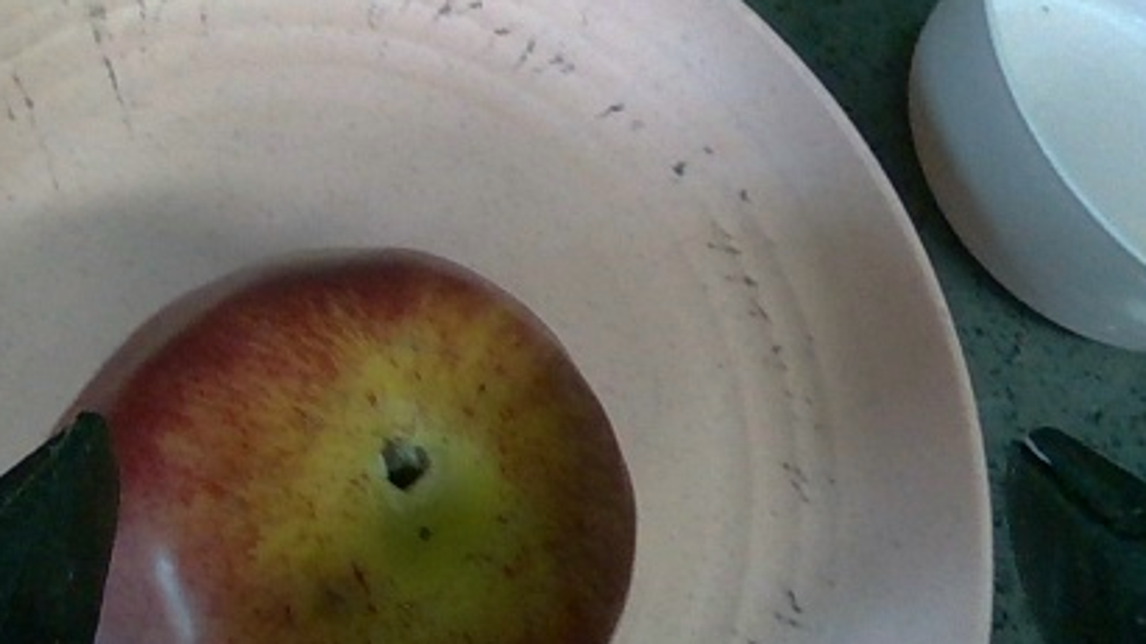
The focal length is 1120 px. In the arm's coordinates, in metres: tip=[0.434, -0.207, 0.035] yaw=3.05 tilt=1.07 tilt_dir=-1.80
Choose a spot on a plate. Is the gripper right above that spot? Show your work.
Plate: pixel (126, 65)
Spot straight below the gripper: (478, 526)
Gap right in the picture ≈ -0.051 m
Gap up in the picture ≈ 0.099 m
Picture right, in the arm's axes = (cos(yaw), sin(yaw)) = (cos(3.05), sin(3.05)) = (-0.996, 0.091)
Picture up, in the arm's axes = (-sin(yaw), cos(yaw)) = (-0.091, -0.996)
Move = gap right * picture right + gap up * picture up = -0.051 * (-0.996, 0.091) + 0.099 * (-0.091, -0.996) = (0.042, -0.103) m
Goal = tip + move = (0.434, -0.207) + (0.042, -0.103) = (0.476, -0.310) m
Length of the move = sqrt(0.042^2 + (-0.103)^2) = 0.111 m
Lined up (within 0.02 m)? 0.111 >= 0.02, so no
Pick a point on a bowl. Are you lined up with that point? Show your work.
Bowl: pixel (1130, 79)
Spot straight below the gripper: (478, 526)
Gap right in the picture ≈ 0.183 m
Gap up in the picture ≈ 0.138 m
Picture right, in the arm's axes = (cos(yaw), sin(yaw)) = (cos(3.05), sin(3.05)) = (-0.996, 0.091)
Picture up, in the arm's axes = (-sin(yaw), cos(yaw)) = (-0.091, -0.996)
Move = gap right * picture right + gap up * picture up = 0.183 * (-0.996, 0.091) + 0.138 * (-0.091, -0.996) = (-0.195, -0.121) m
Goal = tip + move = (0.434, -0.207) + (-0.195, -0.121) = (0.239, -0.328) m
Length of the move = sqrt((-0.195)^2 + (-0.121)^2) = 0.229 m
Lined up (within 0.02 m)? 0.229 >= 0.02, so no
